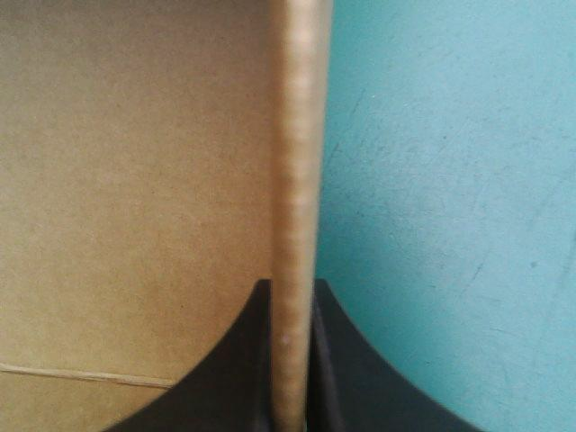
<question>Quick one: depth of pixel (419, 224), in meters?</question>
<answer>0.358 meters.</answer>
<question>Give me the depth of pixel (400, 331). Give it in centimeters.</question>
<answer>34.4 centimeters.</answer>
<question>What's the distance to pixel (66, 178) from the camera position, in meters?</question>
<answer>0.168 meters.</answer>
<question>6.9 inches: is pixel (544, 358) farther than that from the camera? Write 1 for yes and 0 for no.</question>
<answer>1</answer>
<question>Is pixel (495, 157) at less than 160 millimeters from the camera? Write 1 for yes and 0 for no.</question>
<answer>0</answer>
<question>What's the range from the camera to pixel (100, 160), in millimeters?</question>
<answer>165 millimeters.</answer>
